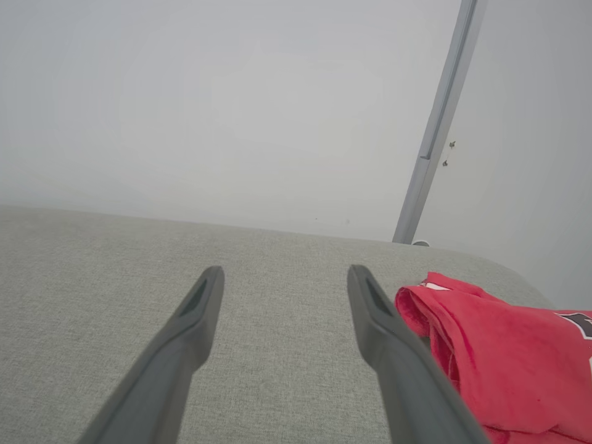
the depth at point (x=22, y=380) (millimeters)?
196 mm

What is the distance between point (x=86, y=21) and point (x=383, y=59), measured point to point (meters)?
0.485 m

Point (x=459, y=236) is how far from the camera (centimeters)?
69.6 cm

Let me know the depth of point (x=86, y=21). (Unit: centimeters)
44.8 cm

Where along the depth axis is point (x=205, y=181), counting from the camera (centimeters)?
57.5 cm

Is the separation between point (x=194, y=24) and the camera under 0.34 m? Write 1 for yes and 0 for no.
0

